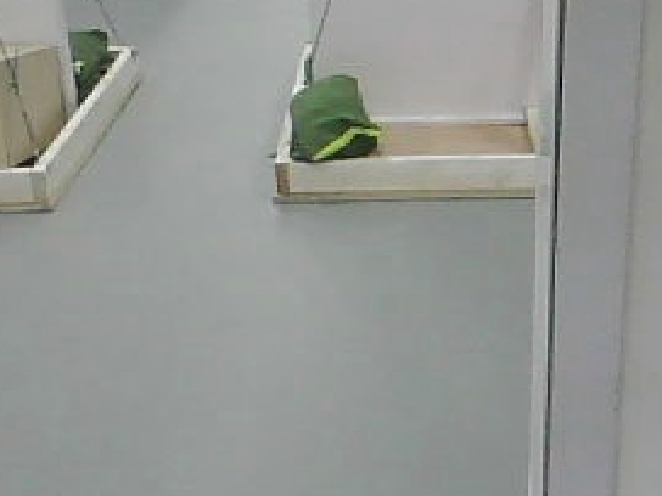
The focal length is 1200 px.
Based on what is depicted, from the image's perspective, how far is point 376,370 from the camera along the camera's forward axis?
2375 millimetres

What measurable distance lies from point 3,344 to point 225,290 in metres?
0.487

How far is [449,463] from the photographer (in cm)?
201.9

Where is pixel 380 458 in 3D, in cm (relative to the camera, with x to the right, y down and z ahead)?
(8.6, 36.7, 208.7)

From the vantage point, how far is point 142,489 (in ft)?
6.715

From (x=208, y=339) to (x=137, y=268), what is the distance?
17.91 inches

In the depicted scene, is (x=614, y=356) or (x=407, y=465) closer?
(x=614, y=356)

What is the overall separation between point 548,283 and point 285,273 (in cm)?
233.4

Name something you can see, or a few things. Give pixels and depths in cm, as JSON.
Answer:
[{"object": "jamb", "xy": [609, 137], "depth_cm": 48.4}]

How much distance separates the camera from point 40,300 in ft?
9.155

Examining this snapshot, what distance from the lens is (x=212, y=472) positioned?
81.76 inches

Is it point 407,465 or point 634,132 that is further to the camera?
point 407,465

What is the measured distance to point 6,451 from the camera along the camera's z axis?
2.190 metres

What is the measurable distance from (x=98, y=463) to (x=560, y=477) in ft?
5.504

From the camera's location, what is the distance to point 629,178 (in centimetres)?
49.1

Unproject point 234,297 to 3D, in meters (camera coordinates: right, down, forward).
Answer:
(-0.214, 0.112, 2.733)

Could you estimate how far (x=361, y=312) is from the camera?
2.622 m
